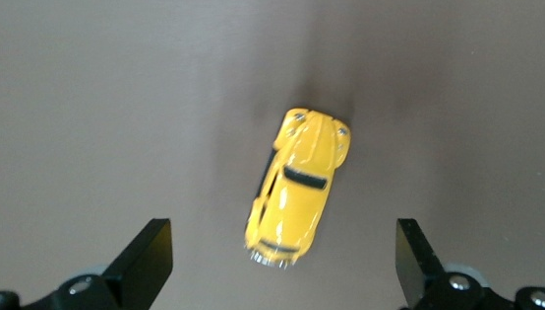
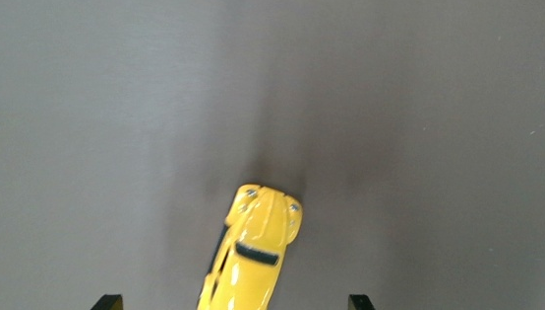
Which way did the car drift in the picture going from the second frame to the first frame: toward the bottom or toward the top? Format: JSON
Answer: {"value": "toward the top"}
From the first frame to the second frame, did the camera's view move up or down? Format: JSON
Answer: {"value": "up"}
